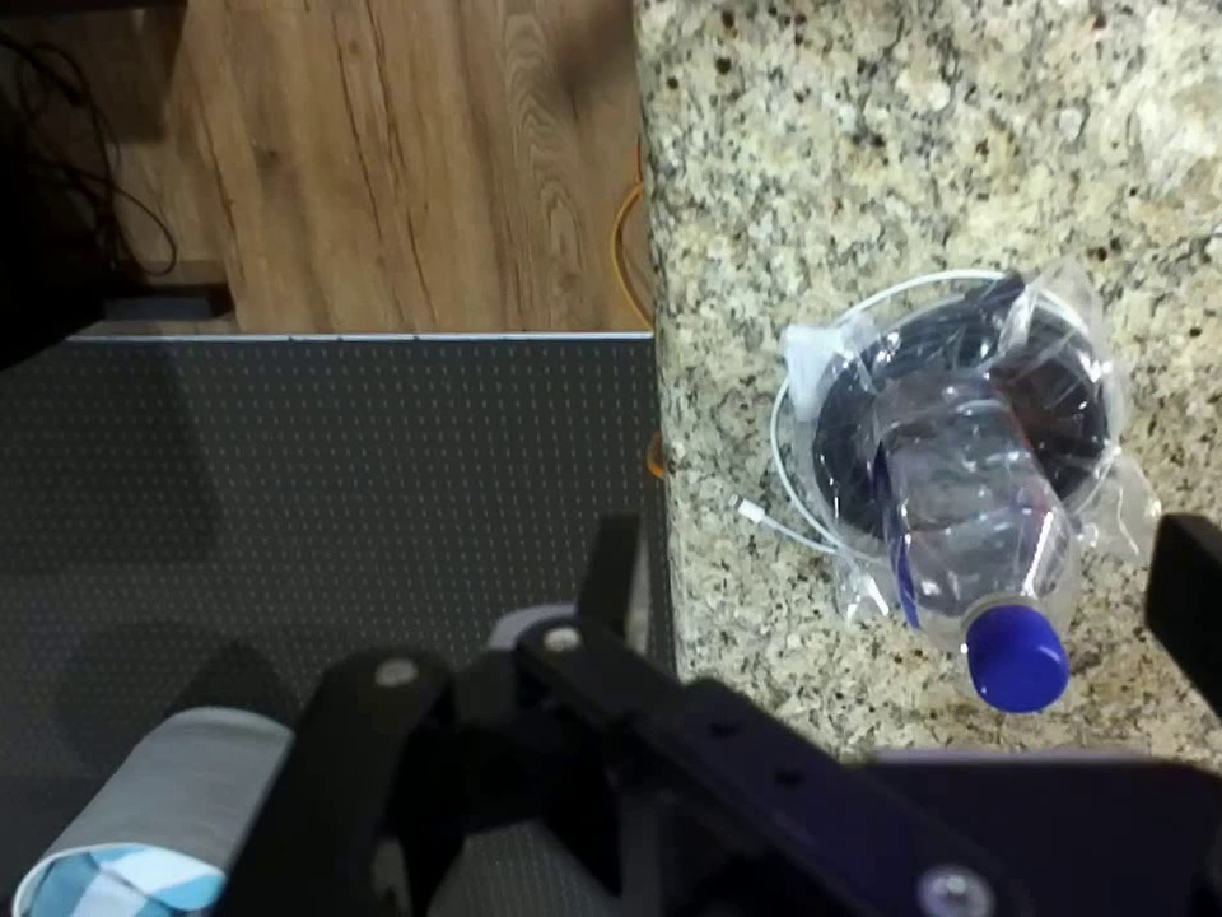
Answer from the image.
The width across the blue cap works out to 3.0 cm.
